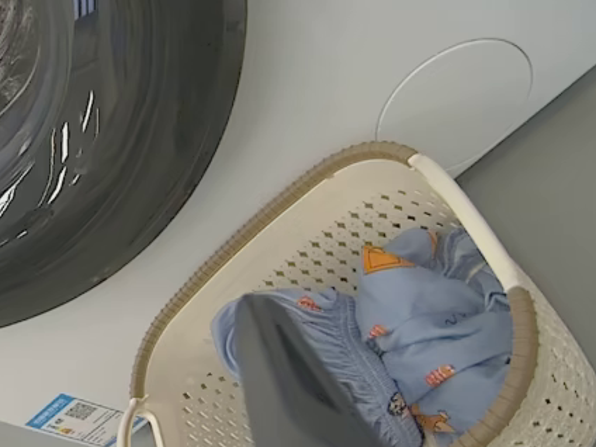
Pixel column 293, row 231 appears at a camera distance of 0.536 m.
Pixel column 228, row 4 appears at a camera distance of 0.358 m.
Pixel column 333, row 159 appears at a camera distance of 0.499 m.
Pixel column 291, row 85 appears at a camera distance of 0.465 m.
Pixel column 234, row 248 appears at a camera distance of 0.540 m.
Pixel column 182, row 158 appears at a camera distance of 0.421 m.
